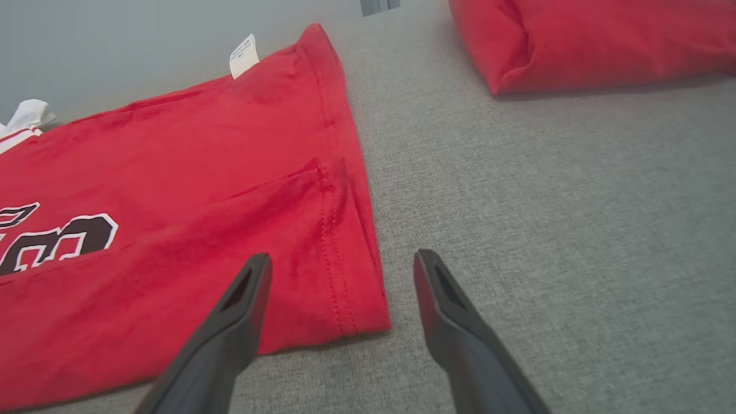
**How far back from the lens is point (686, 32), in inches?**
7.9 inches.

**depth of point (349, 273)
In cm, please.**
14.3 centimeters.

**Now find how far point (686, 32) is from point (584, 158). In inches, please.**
3.9 inches.

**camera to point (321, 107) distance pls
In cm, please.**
23.0 centimeters.

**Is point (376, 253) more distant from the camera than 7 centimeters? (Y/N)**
Y.

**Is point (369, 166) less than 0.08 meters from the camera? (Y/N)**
N.

